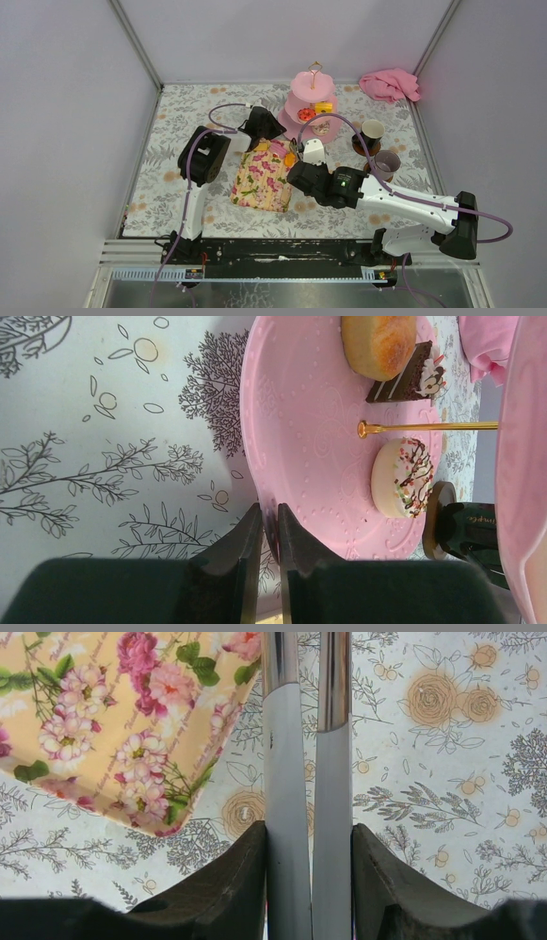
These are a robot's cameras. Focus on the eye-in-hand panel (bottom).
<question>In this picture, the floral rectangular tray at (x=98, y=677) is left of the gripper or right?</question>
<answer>left</answer>
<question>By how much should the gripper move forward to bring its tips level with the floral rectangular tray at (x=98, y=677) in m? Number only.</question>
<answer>0.166</answer>
